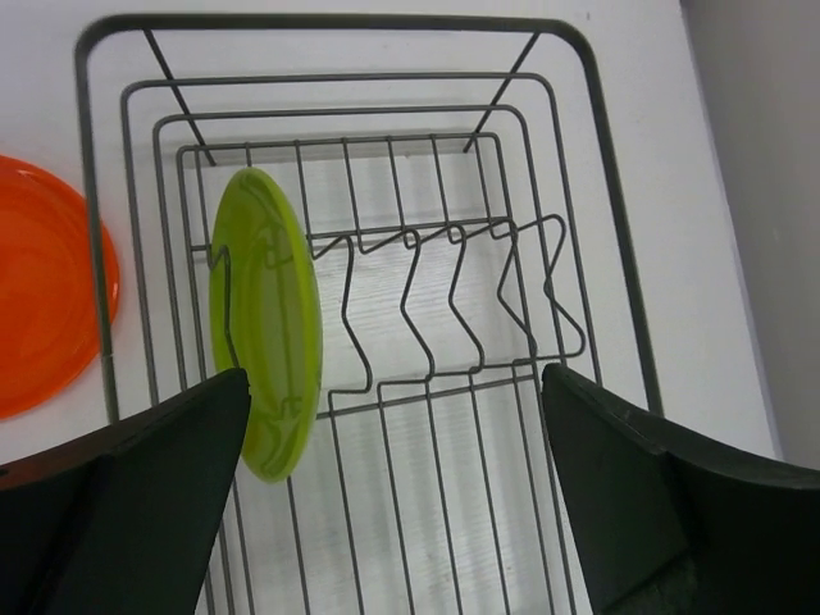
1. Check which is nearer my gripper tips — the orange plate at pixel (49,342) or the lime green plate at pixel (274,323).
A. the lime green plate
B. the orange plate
A. the lime green plate
